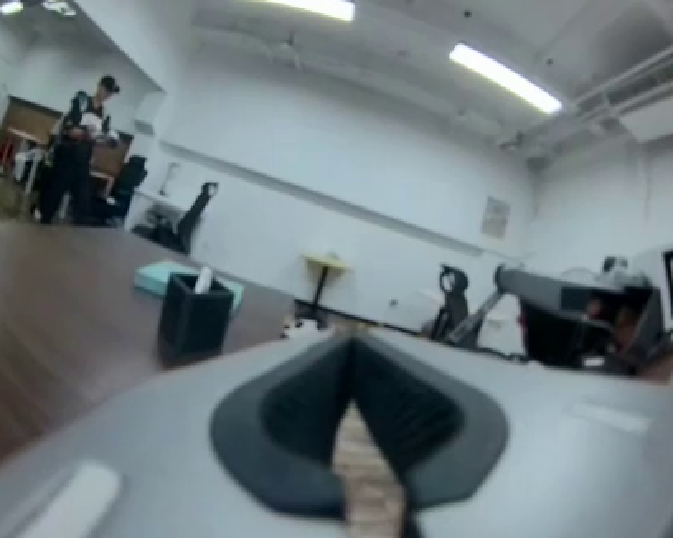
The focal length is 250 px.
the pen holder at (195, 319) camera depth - 1.3 feet.
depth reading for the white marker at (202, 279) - 1.4 feet.
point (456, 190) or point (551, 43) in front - Point (551, 43).
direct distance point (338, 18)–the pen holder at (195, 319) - 10.4 feet.
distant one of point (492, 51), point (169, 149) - Point (169, 149).
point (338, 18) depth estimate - 6.1 feet.
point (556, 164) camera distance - 9.2 feet.
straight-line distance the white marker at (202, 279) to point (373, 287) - 9.8 feet.
